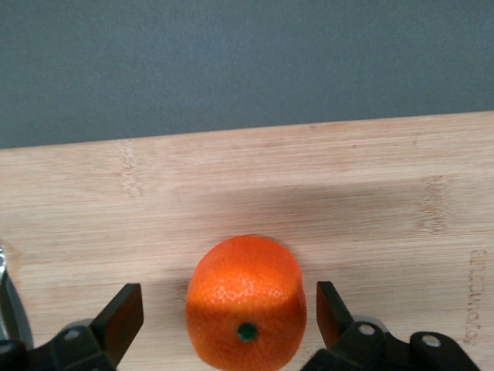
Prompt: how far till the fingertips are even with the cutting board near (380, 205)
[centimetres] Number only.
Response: 2.1

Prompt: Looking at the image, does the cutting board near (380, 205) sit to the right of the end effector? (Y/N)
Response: Y

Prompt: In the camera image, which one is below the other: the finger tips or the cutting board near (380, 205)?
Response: the finger tips

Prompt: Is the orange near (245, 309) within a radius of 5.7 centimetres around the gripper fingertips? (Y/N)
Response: Y

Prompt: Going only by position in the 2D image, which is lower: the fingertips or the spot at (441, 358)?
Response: the spot at (441, 358)

